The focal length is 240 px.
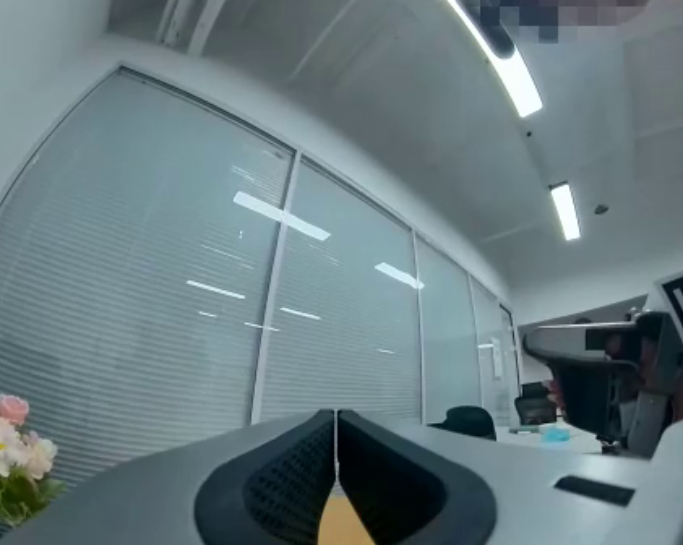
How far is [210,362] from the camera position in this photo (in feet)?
2.448

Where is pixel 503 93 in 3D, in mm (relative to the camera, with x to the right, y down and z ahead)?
(1676, -1902, 2007)

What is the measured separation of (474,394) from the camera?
195.8cm

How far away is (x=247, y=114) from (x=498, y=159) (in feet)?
9.495

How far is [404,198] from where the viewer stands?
2.135 m

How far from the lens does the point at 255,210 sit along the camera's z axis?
3.518 feet

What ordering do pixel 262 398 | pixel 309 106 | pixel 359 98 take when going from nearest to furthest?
pixel 262 398 < pixel 309 106 < pixel 359 98

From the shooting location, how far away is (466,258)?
9.179 ft

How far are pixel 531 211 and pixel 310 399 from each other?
4089mm

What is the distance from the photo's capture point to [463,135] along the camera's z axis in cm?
246.2

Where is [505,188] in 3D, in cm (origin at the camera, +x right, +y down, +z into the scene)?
(224.5, -118.7, 297.4)

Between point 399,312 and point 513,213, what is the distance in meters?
3.086

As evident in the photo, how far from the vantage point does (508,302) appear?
3790mm

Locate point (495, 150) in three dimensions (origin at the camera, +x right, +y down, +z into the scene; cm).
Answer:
(184.0, -150.3, 254.8)

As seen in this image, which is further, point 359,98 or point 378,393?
point 359,98

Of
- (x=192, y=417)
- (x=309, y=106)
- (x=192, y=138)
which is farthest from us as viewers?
(x=309, y=106)

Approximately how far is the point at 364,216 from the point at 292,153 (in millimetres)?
597

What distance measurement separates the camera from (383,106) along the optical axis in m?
2.265

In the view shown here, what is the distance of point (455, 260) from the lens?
2.452 metres

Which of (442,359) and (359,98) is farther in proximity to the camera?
(359,98)

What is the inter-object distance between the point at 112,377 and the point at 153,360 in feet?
0.451

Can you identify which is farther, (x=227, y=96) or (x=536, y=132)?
(x=536, y=132)

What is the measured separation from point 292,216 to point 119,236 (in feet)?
2.484
